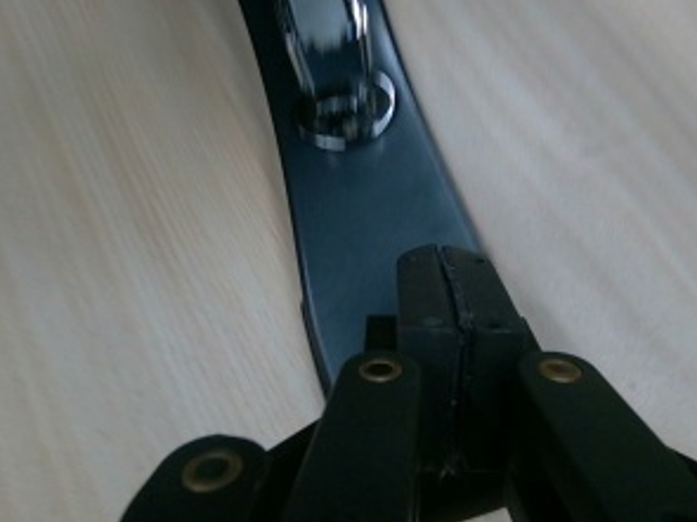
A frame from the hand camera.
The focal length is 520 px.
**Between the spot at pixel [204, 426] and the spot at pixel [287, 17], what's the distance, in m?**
0.113 metres

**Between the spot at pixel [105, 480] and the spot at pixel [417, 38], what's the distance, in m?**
0.157 metres

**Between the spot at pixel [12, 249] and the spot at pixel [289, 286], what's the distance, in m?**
0.086 metres

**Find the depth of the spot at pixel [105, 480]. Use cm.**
14.2 centimetres

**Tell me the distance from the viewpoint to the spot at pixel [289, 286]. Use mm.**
148 millimetres

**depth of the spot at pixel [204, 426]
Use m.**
0.141 metres

